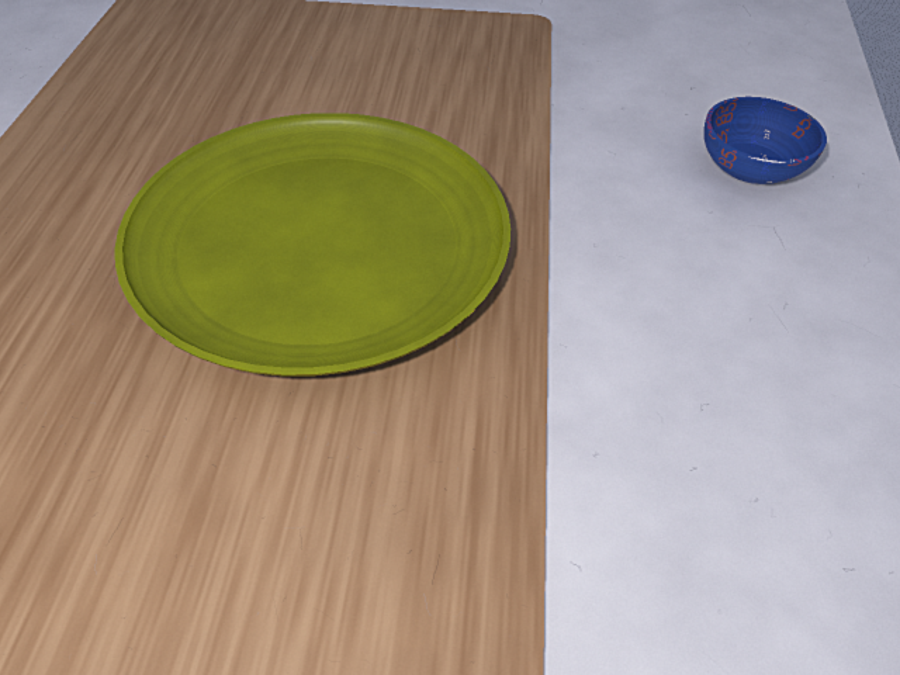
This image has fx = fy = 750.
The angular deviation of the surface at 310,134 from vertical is 63 deg.
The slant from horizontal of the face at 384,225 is 0 deg.
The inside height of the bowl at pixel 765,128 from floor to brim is 28 mm.
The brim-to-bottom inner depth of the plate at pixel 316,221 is 16 mm.
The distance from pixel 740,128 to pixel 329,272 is 330 mm.
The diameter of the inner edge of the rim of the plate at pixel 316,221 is 234 mm.
